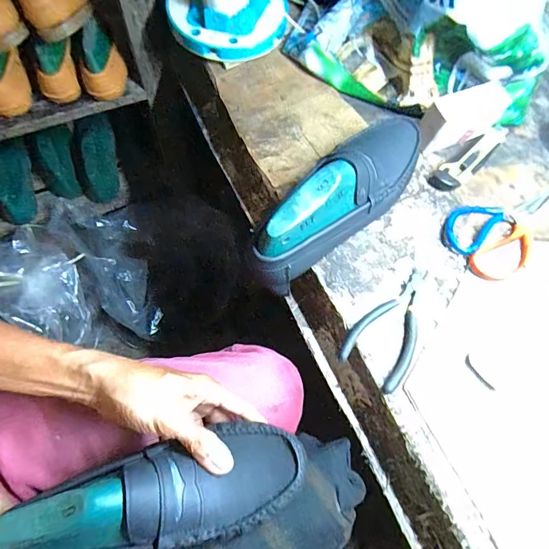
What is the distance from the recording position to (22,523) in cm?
30.0

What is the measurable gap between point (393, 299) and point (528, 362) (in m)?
0.16

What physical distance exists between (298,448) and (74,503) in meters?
0.19

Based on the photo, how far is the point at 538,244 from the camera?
475 mm

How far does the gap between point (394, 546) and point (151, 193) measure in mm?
1032

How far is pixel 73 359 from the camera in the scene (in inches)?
13.10

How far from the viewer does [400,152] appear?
0.46 meters

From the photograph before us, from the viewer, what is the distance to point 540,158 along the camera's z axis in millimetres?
544

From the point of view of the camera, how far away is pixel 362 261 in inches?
17.95

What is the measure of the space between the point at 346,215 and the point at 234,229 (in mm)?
653

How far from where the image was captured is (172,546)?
0.31 m

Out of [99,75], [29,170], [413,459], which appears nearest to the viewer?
[413,459]

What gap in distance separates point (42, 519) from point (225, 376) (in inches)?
7.74

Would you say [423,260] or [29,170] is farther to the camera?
[29,170]

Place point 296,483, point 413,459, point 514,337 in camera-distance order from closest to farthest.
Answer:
point 296,483, point 413,459, point 514,337

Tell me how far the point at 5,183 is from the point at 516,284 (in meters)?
1.04

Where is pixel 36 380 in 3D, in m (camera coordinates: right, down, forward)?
(-0.209, 0.093, 0.330)

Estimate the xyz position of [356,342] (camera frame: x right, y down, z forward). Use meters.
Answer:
(0.090, 0.074, 0.412)

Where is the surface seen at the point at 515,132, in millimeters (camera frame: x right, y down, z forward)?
(356, -210, 557)

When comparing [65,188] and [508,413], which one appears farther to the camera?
[65,188]

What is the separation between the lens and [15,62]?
0.64 meters

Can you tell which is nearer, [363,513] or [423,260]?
[423,260]

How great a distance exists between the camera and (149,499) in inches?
12.25
